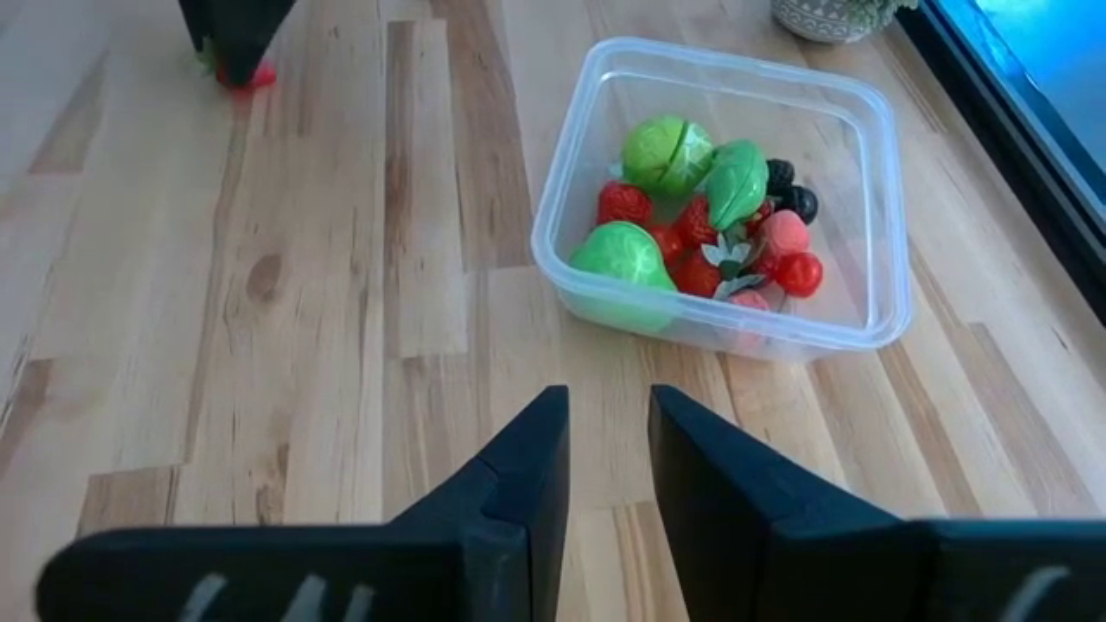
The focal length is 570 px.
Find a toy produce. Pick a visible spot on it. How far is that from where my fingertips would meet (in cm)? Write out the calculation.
Where the fingertips would meet: at (614, 410), depth ≈ 10.9 cm
Toy produce: at (666, 149), depth ≈ 31.1 cm
Ahead = object depth − fingertip depth = 31.1 − 10.9 = 20.2 cm
Right of the fingertips ≈ 4.8 cm
Down from the fingertips ≈ -11.0 cm
Straight-line distance = √(ahead² + right² + down²) = √(20.2² + 4.8² + (-11.0)²) = 23.5 cm
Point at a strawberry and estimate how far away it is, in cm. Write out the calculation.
Location: (624, 201)
Edge pixels: (599, 202), (651, 204)
Size in the image = √((651 − 599)² + (204 − 202)²) = 52 px
True size ≈ 2.9 cm
Depth = focal length × true size ÷ size in the image = 570 × 2.9 ÷ 52 = 31.8 cm
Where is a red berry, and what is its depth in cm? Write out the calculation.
Location: (800, 266)
Edge pixels: (775, 274), (821, 274)
Size in the image = 821 − 775 = 46 px
True size ≈ 2.5 cm
Depth = focal length × true size ÷ size in the image = 570 × 2.5 ÷ 46 = 31.0 cm
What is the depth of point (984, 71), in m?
0.419
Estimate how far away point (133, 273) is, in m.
0.297
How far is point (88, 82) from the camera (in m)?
0.357
